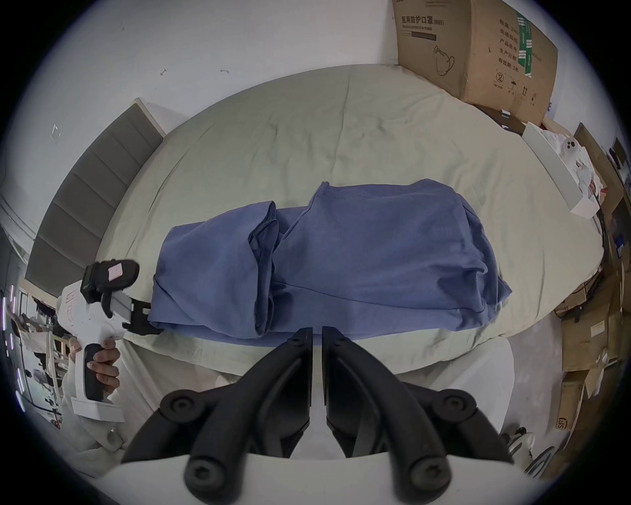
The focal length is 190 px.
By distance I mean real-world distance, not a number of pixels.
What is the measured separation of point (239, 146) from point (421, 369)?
1.669 feet

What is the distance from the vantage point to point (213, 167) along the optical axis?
1.147ft

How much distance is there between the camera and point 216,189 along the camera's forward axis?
1.014 ft

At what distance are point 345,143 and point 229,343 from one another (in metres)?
0.345

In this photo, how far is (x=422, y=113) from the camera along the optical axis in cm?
30.6

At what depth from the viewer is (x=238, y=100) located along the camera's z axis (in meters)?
0.615

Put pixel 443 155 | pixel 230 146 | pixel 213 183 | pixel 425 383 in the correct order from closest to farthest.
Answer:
pixel 425 383 → pixel 443 155 → pixel 213 183 → pixel 230 146

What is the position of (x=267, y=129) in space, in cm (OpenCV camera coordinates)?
(-11.2, -29.0, 37.0)

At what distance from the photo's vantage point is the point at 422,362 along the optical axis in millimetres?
144

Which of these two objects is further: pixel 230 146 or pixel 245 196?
pixel 230 146

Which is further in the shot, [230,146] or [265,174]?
[230,146]

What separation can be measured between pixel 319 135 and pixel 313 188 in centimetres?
14.6

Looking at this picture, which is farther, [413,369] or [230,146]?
[230,146]

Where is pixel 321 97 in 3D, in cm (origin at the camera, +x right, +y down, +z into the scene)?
(1.7, -44.3, 41.2)

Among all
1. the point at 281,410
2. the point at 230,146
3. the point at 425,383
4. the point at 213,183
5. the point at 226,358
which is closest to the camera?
the point at 281,410

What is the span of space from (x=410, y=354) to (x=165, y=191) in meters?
0.609

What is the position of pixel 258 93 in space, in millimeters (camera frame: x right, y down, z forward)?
(-241, -676, 581)

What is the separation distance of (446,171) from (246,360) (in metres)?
0.376

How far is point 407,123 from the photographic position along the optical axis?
291 mm

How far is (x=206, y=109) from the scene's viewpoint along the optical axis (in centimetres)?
73.1

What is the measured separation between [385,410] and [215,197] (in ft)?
1.177

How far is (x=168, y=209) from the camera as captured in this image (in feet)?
1.087

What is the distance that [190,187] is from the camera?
341 mm
